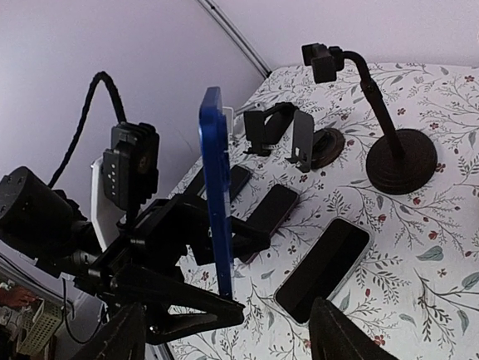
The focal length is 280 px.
[INFO] the blue case at 213,128 height off gripper centerline, wrist view: up: 5.5 centimetres
[INFO] hand lateral shift for the phone at 329,263: right: 13.9 centimetres
[INFO] the phone at 329,263 offset from the jaw tips along pointing direction: 19.3 centimetres
[INFO] L/R offset from the fingertips to the blue case at 213,128: left: 0.5 centimetres
[INFO] the blue case at 213,128 along-axis distance ahead of gripper: 4.9 centimetres
